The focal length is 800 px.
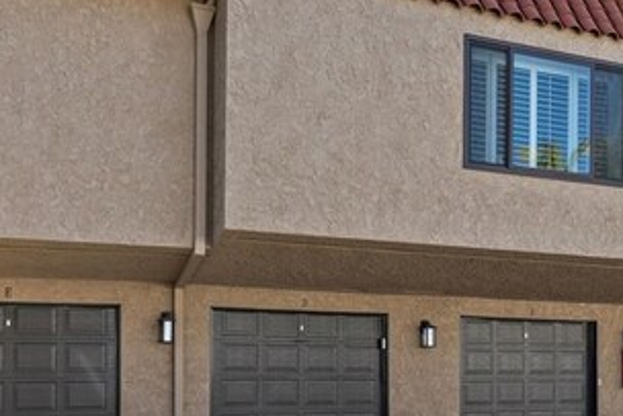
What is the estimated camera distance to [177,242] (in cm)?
806

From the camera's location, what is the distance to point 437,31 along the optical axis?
29.6 ft

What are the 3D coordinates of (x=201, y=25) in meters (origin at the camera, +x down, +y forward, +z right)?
(-1.89, 8.19, -1.14)

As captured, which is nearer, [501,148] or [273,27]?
[273,27]

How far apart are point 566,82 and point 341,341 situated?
13.6 ft

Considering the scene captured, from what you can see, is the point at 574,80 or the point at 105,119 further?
the point at 574,80

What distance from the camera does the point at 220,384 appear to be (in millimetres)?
9459

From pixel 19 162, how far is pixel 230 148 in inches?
79.4

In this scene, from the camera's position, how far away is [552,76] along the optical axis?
992 cm

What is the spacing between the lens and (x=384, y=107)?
8.66 meters

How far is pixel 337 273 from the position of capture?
955 cm

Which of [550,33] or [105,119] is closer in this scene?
[105,119]

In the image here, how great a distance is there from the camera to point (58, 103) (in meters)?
7.47

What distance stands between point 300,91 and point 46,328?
381 cm

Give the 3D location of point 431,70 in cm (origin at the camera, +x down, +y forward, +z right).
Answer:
(-151, 895, 129)

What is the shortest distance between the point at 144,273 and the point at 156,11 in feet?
9.33

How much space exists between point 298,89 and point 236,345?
10.7ft

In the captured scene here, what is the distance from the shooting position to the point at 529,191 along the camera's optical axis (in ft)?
31.7

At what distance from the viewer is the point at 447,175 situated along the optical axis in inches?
357

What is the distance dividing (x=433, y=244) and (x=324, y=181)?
4.99 feet

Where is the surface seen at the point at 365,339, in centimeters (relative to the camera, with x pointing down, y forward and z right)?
(164, 1037, 66)
